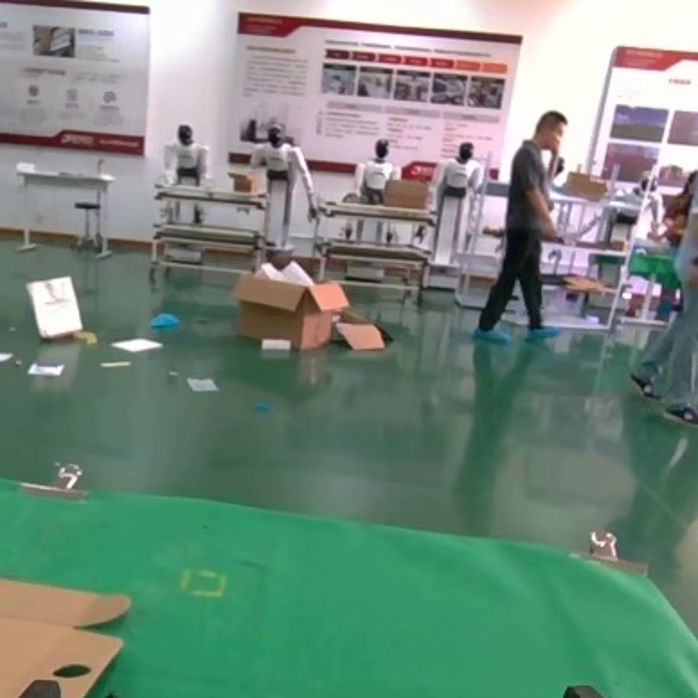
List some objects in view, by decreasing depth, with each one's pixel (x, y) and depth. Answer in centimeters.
black stool: [87, 241]; 581.6 cm
white humanoid robot: [186, 162]; 547.0 cm
brown cardboard box: [243, 182]; 542.3 cm
white humanoid robot: [283, 164]; 532.3 cm
white humanoid robot: [371, 177]; 527.9 cm
brown cardboard box: [398, 193]; 527.6 cm
wall poster board: [335, 89]; 515.8 cm
white humanoid robot: [452, 180]; 509.6 cm
brown cardboard box: [578, 184]; 457.5 cm
brown cardboard box: [299, 315]; 401.7 cm

